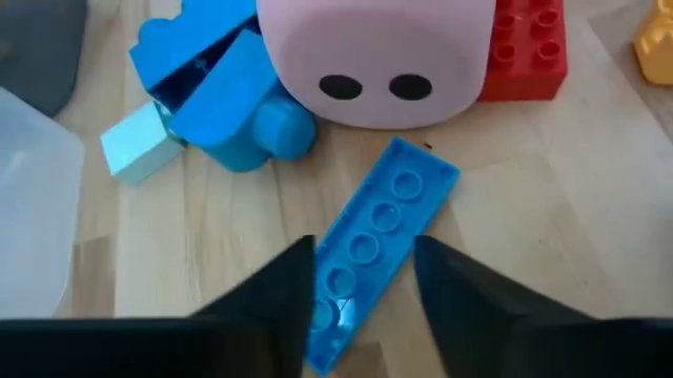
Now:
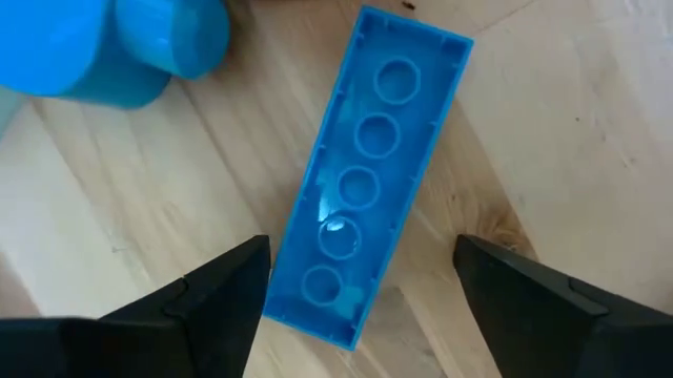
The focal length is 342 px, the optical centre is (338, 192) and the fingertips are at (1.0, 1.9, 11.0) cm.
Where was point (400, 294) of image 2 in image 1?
[379, 349]
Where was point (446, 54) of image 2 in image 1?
[442, 174]
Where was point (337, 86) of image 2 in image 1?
[368, 180]
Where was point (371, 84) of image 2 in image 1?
[389, 183]
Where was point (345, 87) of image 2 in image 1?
[372, 182]
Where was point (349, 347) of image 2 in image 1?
[322, 371]
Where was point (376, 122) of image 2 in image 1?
[388, 208]
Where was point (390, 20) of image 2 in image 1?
[409, 147]
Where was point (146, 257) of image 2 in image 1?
[203, 272]
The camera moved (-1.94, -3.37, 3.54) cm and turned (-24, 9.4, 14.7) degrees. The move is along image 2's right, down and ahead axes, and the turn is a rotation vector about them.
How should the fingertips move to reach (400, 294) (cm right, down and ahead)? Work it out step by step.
Match in image 1: (379, 349)
Lens distortion: small
With the camera's turn undone = (379, 349) rotated by (24, -9.4, -14.7) degrees = (339, 189)
Disparity in y = 189 - 294 = -105 px
Pixels from centre = 189 - 192 = -3 px
Depth = (focal length * move down - pixels from centre * move ahead) / disparity = (342 * (-3.37) - (-3) * 3.54) / (-105) = (-1152.54 - (-10.62)) / (-105) = -1141.92 / (-105) = 10.9 cm
Right of the camera = (x - centre x) * depth / focal length = (400 - 338) * 10.9 / 342 = 2.0 cm
Down from the camera = (y - centre y) * depth / focal length = (294 - 192) * 10.9 / 342 = 3.3 cm
From the fingertips = (right, down, depth) - fingertips = (2.0, 3.3, 10.9) - (1.0, 1.9, 11.0) = (1.0, 1.4, -0.1) cm
Between the fingers? maybe
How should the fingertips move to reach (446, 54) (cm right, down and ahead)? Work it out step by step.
Match in image 1: (442, 174)
Lens distortion: small
With the camera's turn undone = (442, 174) rotated by (24, -9.4, -14.7) degrees = (364, 0)
Disparity in x = 364 - 446 = -82 px
Pixels from centre = 364 - 338 = 26 px
Depth = (focal length * move right - pixels from centre * move ahead) / disparity = (342 * (-1.94) - 26 * 3.54) / (-82) = (-663.48 - 92.04) / (-82) = -755.52 / (-82) = 9.2 cm
Right of the camera = (x - centre x) * depth / focal length = (446 - 338) * 9.2 / 342 = 2.9 cm
Down from the camera = (y - centre y) * depth / focal length = (54 - 192) * 9.2 / 342 = -3.7 cm
From the fingertips = (right, down, depth) - fingertips = (2.9, -3.7, 9.2) - (1.0, 1.9, 11.0) = (1.9, -5.6, -1.8) cm
Between the fingers? no
